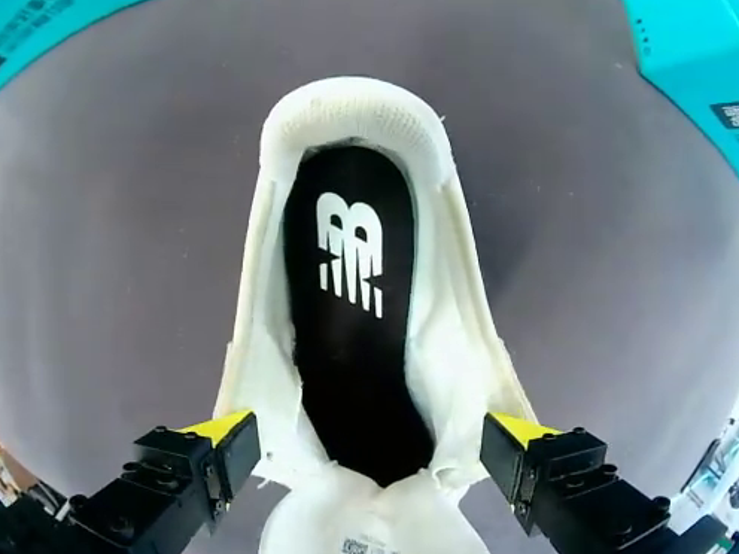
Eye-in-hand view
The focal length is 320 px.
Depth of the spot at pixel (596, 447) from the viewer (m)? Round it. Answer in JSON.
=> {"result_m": 0.06}
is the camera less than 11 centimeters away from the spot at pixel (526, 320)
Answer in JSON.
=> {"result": false}
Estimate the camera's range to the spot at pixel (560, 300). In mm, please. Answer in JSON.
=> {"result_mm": 196}
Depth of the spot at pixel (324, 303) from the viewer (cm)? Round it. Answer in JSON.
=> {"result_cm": 15}
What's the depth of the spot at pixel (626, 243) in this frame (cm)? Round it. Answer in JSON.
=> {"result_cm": 19}
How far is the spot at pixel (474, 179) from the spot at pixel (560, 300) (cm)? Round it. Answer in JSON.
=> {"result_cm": 11}
